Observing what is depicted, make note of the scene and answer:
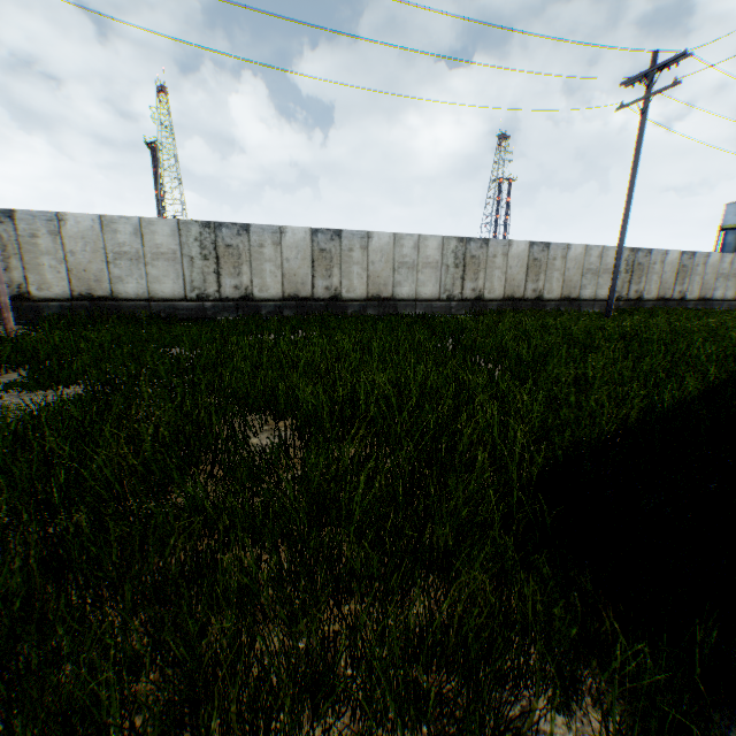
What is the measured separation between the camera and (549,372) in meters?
6.52

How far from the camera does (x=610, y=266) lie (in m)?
20.5

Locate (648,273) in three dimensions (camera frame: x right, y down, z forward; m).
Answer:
(16.35, -5.54, 21.48)

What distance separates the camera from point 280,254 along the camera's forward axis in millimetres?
14922

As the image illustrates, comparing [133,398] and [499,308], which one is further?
[499,308]

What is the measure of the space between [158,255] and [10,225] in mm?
4290

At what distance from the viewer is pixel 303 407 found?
14.9ft

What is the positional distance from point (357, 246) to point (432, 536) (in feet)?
48.7

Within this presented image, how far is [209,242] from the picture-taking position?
14023mm

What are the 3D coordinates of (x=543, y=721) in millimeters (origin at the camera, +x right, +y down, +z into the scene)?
(785, 1582, 1646)

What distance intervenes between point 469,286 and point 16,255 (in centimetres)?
1768

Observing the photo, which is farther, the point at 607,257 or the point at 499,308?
the point at 607,257

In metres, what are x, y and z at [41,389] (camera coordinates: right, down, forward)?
(-5.24, 0.34, 5.92)

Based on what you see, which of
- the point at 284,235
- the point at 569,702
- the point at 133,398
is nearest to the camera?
the point at 569,702

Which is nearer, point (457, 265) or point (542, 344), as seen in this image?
point (542, 344)

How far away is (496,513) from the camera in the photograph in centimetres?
267

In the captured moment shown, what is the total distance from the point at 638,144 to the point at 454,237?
7.38 m

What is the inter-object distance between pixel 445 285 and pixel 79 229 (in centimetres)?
1452

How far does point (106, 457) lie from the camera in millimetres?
2830

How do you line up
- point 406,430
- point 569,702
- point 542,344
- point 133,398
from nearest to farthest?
point 569,702 < point 406,430 < point 133,398 < point 542,344

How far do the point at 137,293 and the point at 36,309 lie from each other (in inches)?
125

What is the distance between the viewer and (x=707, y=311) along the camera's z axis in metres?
20.6

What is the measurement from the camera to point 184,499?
2594 mm
